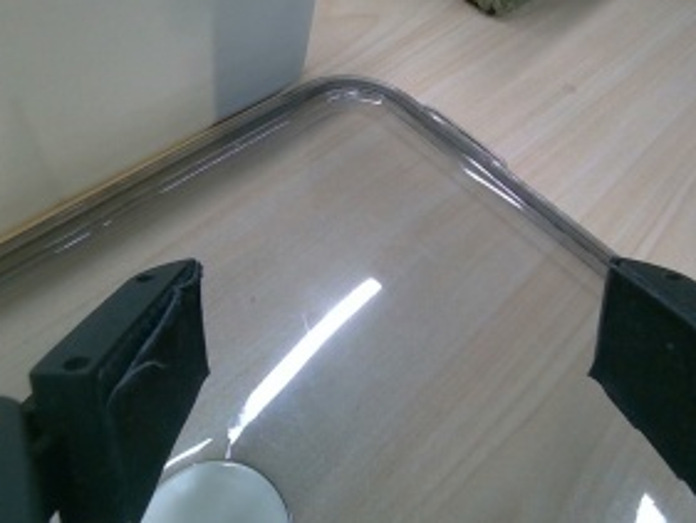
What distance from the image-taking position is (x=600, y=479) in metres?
0.14

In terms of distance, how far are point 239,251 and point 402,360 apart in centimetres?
6.0

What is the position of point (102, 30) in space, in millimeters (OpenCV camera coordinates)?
(-59, -56, 128)

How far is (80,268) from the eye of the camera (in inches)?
6.13

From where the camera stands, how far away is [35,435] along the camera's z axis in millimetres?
63

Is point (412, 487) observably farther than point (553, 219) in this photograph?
No

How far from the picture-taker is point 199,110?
0.18 meters

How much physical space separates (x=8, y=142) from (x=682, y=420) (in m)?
0.15

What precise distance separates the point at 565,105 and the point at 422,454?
0.547 feet

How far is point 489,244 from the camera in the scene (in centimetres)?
18.3

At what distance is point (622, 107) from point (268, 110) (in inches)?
6.17

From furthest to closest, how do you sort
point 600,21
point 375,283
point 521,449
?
1. point 600,21
2. point 375,283
3. point 521,449

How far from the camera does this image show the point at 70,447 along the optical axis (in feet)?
0.21

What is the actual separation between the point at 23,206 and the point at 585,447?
17.2 cm

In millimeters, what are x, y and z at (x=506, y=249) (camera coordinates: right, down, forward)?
(54, -4, 183)

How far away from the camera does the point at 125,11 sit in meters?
0.13

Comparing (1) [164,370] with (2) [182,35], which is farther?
(2) [182,35]

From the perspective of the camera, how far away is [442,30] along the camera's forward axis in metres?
0.25

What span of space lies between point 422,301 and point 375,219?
3.3 cm

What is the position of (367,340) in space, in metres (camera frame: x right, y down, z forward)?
(0.006, 0.023, 0.157)

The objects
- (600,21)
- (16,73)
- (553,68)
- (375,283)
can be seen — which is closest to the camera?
(16,73)

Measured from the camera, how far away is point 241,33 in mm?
164
